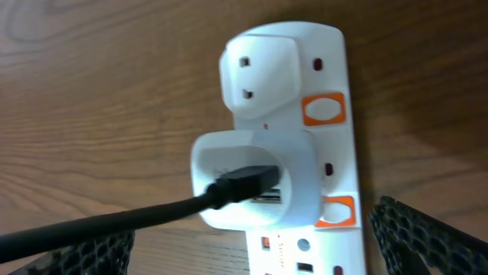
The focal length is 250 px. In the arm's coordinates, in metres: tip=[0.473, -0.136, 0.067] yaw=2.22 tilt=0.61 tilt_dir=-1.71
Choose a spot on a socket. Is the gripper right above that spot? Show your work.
Socket: at (335, 153)
Where the gripper would land: (258, 214)
Gap right in the image ≈ 0.029 m
Gap up in the image ≈ 0.025 m
Image right, in the arm's axes = (cos(yaw), sin(yaw)) = (cos(2.22), sin(2.22)) = (-0.605, 0.797)
Image up, in the arm's axes = (-sin(yaw), cos(yaw)) = (-0.797, -0.605)
Move = gap right * image right + gap up * image up = 0.029 * (-0.605, 0.797) + 0.025 * (-0.797, -0.605) = (-0.037, 0.008) m
Target = tip + move = (0.473, -0.136) + (-0.037, 0.008) = (0.436, -0.128) m
Distance to move = sqrt((-0.037)^2 + 0.008^2) = 0.038 m
Lined up (within 0.02 m)? 0.038 >= 0.02, so no
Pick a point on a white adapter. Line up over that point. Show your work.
White adapter: at (302, 183)
Where the gripper would land: (258, 214)
Gap right in the image ≈ 0.019 m
Gap up in the image ≈ 0.015 m
Image right, in the arm's axes = (cos(yaw), sin(yaw)) = (cos(2.22), sin(2.22)) = (-0.605, 0.797)
Image up, in the arm's axes = (-sin(yaw), cos(yaw)) = (-0.797, -0.605)
Move = gap right * image right + gap up * image up = 0.019 * (-0.605, 0.797) + 0.015 * (-0.797, -0.605) = (-0.023, 0.006) m
Target = tip + move = (0.473, -0.136) + (-0.023, 0.006) = (0.450, -0.130) m
Distance to move = sqrt((-0.023)^2 + 0.006^2) = 0.024 m
Already lined up (within 0.02 m)? 0.024 >= 0.02, so no
